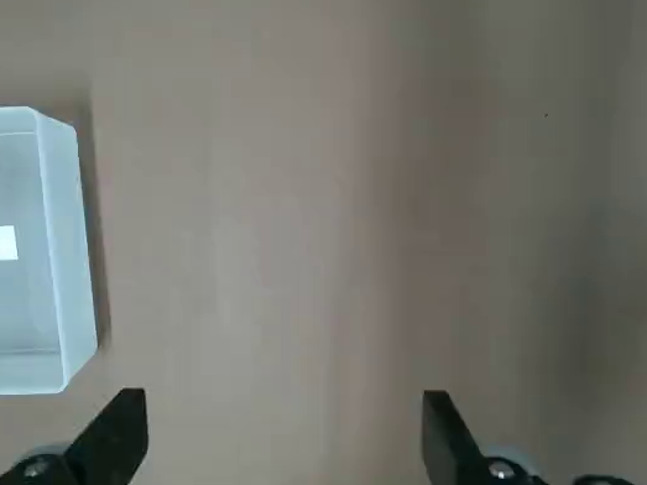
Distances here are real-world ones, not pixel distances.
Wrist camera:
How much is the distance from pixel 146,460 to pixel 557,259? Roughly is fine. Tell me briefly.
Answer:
approx 62 centimeters
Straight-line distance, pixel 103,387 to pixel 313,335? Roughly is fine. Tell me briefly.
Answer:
I get 30 centimeters.
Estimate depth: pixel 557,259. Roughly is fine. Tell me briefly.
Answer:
Roughly 63 centimeters from the viewpoint.
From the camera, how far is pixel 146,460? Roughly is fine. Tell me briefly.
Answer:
Maybe 66 centimeters.
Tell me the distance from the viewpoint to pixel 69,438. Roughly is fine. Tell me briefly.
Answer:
I'd say 66 centimeters.
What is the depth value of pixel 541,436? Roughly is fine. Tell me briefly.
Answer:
Its depth is about 66 centimeters.
